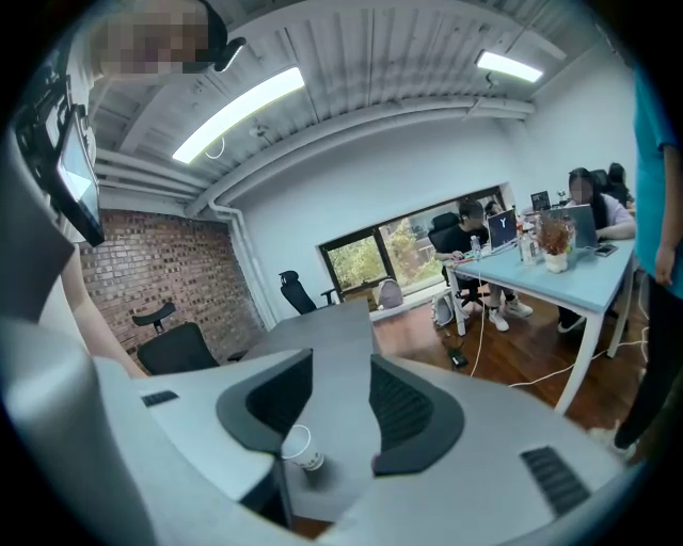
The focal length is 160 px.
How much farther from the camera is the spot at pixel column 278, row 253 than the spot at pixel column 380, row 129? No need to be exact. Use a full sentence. From the viewpoint, the spot at pixel column 278, row 253 is farther than the spot at pixel column 380, row 129 by approximately 0.8 metres.
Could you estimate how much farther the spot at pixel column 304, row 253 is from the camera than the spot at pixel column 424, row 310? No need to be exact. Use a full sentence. The spot at pixel column 304, row 253 is more remote from the camera than the spot at pixel column 424, row 310 by 0.3 metres.
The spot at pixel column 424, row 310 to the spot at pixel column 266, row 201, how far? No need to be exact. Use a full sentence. The vector from the spot at pixel column 424, row 310 to the spot at pixel column 266, row 201 has a length of 2.9 metres.
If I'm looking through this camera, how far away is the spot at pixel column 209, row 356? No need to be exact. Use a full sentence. Along the camera's viewing axis, the spot at pixel column 209, row 356 is 0.9 metres out.
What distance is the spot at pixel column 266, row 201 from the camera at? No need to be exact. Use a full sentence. Relative to the camera, the spot at pixel column 266, row 201 sits at a depth of 2.3 metres.
